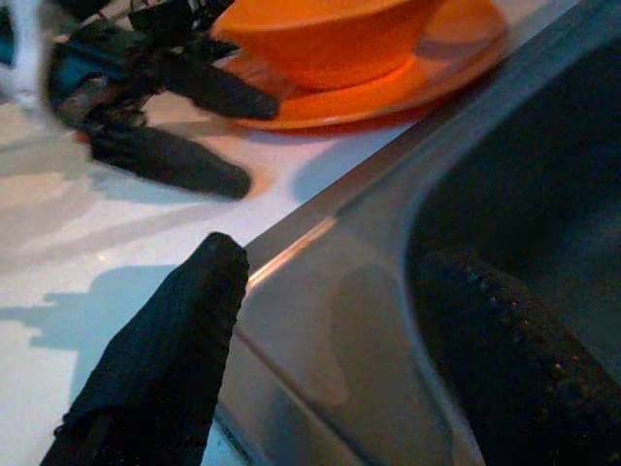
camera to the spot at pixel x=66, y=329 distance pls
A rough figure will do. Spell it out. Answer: seven inches
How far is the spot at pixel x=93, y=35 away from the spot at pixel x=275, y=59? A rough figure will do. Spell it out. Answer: four inches
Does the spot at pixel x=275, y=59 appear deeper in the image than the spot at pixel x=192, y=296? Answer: yes
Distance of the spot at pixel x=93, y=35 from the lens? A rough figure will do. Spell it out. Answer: seven inches
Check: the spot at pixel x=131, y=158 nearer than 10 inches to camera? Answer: yes
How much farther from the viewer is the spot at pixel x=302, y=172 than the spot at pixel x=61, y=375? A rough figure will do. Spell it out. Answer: two inches
